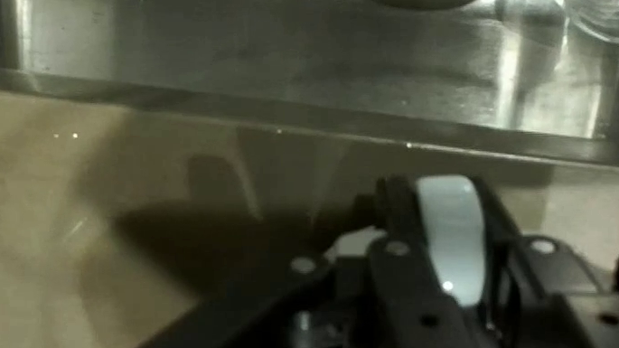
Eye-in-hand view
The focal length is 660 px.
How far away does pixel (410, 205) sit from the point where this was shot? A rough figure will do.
Close to 15 cm.
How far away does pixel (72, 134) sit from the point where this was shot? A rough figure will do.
Close to 22 cm.
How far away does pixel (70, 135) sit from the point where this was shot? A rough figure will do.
Close to 22 cm.
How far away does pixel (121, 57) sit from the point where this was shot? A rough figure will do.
Close to 27 cm.
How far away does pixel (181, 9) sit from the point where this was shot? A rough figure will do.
Close to 33 cm.
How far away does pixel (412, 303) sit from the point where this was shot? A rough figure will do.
Close to 10 cm.
